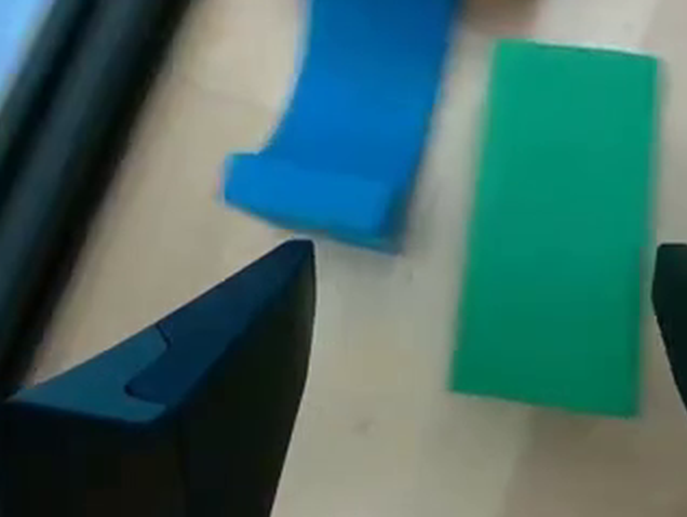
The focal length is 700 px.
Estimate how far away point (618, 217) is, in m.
0.104
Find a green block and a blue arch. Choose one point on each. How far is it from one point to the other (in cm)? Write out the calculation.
Green block: at (549, 336), depth ≈ 10.1 cm
Blue arch: at (327, 180), depth ≈ 11.2 cm
Gap across the image ≈ 4.0 cm
Depth gap = 11.2 − 10.1 = 1.1 cm
Straight-line distance = √(gap across the image² + depth gap²) = √(4.0² + 1.1²) = 4.1 cm
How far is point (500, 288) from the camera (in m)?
0.104
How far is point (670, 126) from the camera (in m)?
0.138
